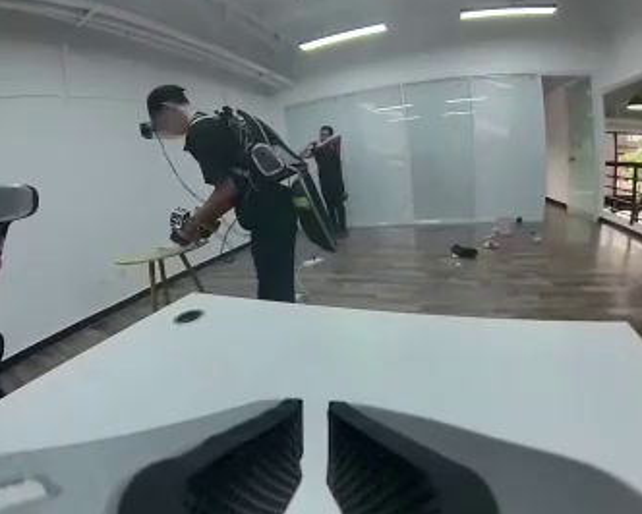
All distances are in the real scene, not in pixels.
Q1. dist pixel <176, 47> to pixel <258, 304>?
A1. 3.20m.

Q2. Distance from camera: which is greater, pixel <399, 140> or pixel <93, 294>?
A2. Pixel <399, 140>.

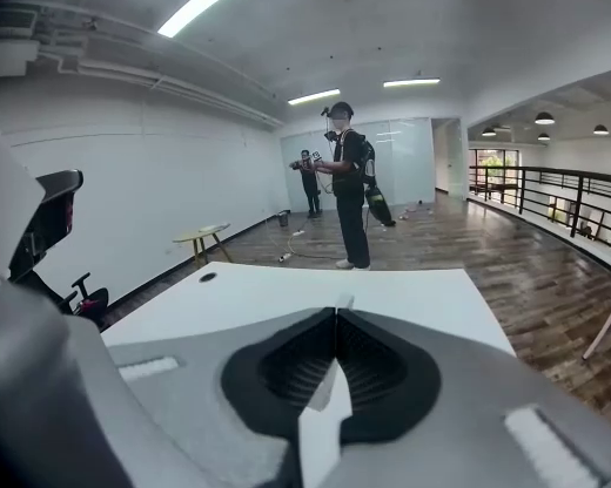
Q3. dist pixel <304, 282> to pixel <390, 258>?
A3. 1.65m.

Q4. Distance from camera: which is greater, pixel <237, 157> or pixel <390, 258>?
A4. Pixel <237, 157>.

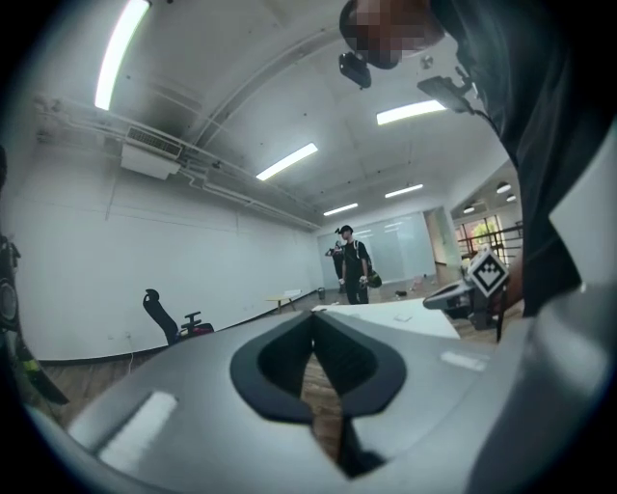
Q5. dist pixel <381, 299> to pixel <271, 245>?
A5. 3.03m.

Q6. Distance from camera: which is greater, pixel <434, 153> or pixel <410, 225>?
A6. Pixel <410, 225>.

